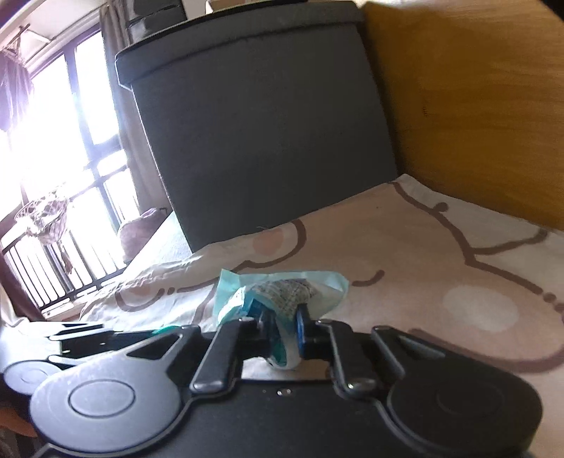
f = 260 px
[INFO] the point at (341, 180) depth (from camera): 37.3 cm
[INFO] distance camera to the point at (105, 255): 171.4 cm
[INFO] depth to the point at (447, 134): 26.6 cm
[INFO] the point at (235, 154) to the point at (105, 255) straight line: 196.0 cm
